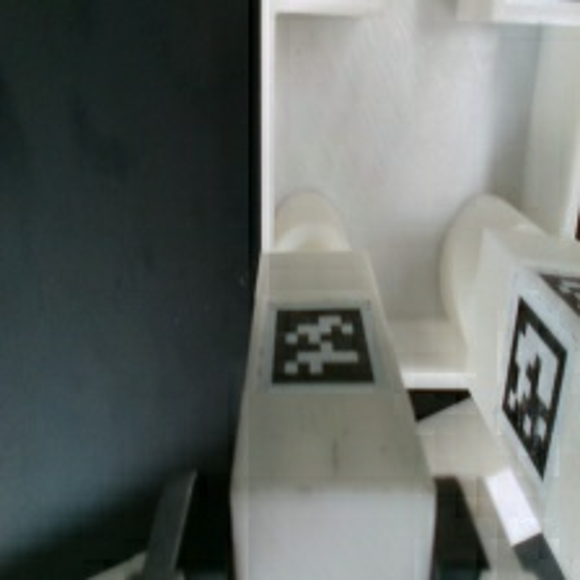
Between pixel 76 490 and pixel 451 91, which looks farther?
pixel 76 490

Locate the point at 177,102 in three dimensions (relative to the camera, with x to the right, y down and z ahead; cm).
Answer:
(-4.3, -3.8, 15.0)

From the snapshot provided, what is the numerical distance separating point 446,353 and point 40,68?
0.525ft

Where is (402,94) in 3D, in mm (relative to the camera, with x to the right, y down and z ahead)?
(40, -39, 151)

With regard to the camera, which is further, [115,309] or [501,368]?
[115,309]

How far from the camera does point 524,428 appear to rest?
118 millimetres

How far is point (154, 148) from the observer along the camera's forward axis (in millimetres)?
153

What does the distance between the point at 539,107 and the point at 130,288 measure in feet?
0.53

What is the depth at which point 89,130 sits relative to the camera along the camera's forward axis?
15.1 cm

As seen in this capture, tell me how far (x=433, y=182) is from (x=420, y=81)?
2.2 centimetres

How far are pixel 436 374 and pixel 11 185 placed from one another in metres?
0.16

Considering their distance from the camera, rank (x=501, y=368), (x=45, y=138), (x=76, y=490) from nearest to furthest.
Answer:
(x=501, y=368) → (x=45, y=138) → (x=76, y=490)

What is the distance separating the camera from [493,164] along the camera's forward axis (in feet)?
0.52

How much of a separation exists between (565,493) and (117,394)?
15.7 cm

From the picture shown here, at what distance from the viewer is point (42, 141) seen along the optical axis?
0.15 metres

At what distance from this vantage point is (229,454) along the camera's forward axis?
0.589 feet

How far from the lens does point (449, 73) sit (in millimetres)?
150

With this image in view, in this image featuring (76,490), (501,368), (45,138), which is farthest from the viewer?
(76,490)

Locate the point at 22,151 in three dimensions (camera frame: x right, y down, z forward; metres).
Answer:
(-0.100, -0.028, 0.151)

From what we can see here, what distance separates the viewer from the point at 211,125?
153 mm

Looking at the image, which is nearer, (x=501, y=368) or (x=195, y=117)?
(x=501, y=368)

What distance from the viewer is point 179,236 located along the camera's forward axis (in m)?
0.16

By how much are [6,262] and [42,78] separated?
44mm
